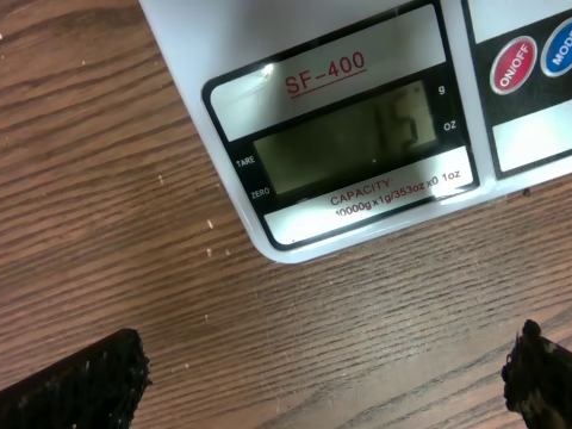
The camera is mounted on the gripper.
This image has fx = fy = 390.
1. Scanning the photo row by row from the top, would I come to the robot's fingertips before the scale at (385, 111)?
no
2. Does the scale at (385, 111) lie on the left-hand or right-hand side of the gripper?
right
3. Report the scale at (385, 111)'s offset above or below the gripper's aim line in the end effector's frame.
up by 0.050 meters
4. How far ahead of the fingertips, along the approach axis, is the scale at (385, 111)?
0.041 meters
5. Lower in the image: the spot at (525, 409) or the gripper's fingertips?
the spot at (525, 409)
